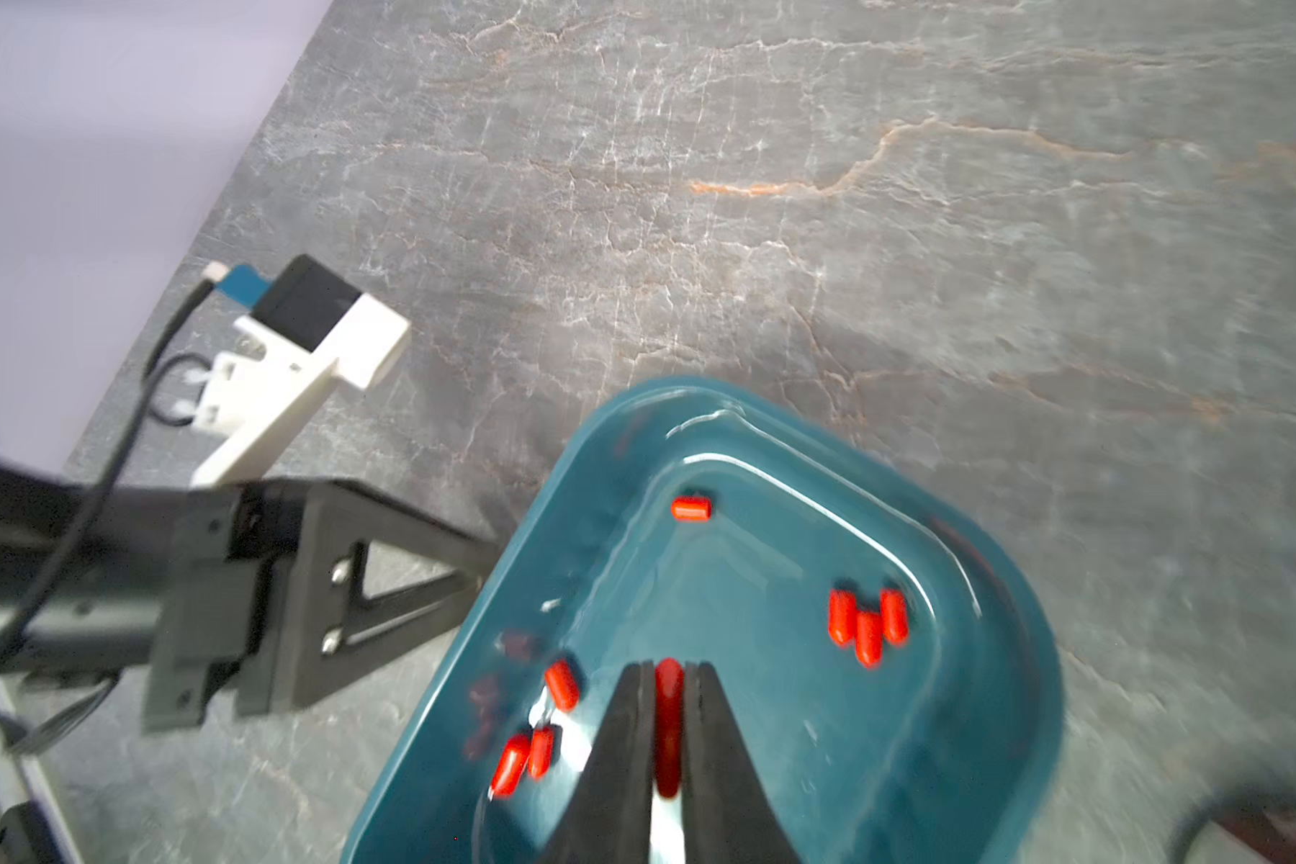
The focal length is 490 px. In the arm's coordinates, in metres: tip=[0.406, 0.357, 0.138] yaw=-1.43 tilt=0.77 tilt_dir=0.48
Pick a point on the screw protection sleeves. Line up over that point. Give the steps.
Screw protection sleeves: at (669, 695)
Where the gripper would land: (665, 697)
Gap right in the picture ≈ 0.003 m
Gap up in the picture ≈ 0.003 m
Picture right, in the arm's axes = (cos(yaw), sin(yaw)) = (cos(-1.43), sin(-1.43)) = (0.140, -0.990)
Picture up, in the arm's axes = (-sin(yaw), cos(yaw)) = (0.990, 0.140)
Move = gap right · picture right + gap up · picture up = 0.003 · (0.140, -0.990) + 0.003 · (0.990, 0.140) = (0.003, -0.003) m
Goal = tip + move = (0.406, 0.357) + (0.003, -0.003) = (0.409, 0.354) m
Distance to move = √(0.003² + (-0.003)²) = 0.004 m
Lined up before the move (within 0.02 m)? 0.004 < 0.02, so yes
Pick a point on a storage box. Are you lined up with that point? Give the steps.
Storage box: at (1023, 659)
Where the gripper would land: (665, 697)
Gap right in the picture ≈ 0.082 m
Gap up in the picture ≈ 0.001 m
Picture right, in the arm's axes = (cos(yaw), sin(yaw)) = (cos(-1.43), sin(-1.43)) = (0.140, -0.990)
Picture up, in the arm's axes = (-sin(yaw), cos(yaw)) = (0.990, 0.140)
Move = gap right · picture right + gap up · picture up = 0.082 · (0.140, -0.990) + 0.001 · (0.990, 0.140) = (0.012, -0.081) m
Goal = tip + move = (0.406, 0.357) + (0.012, -0.081) = (0.418, 0.276) m
Distance to move = √(0.012² + (-0.081)²) = 0.082 m
Lined up (within 0.02 m)? 0.082 ≥ 0.02, so no
